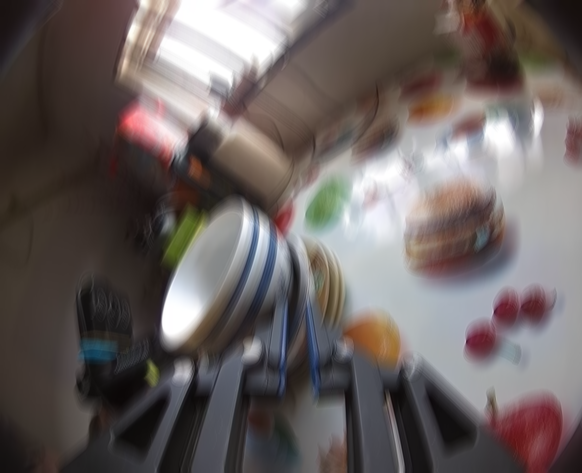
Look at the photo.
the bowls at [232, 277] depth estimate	107 mm
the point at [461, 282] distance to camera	120 mm
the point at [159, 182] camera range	628 mm
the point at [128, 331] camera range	196 mm
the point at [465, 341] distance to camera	99 mm
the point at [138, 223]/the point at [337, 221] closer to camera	The point at [337, 221]
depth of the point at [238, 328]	112 mm
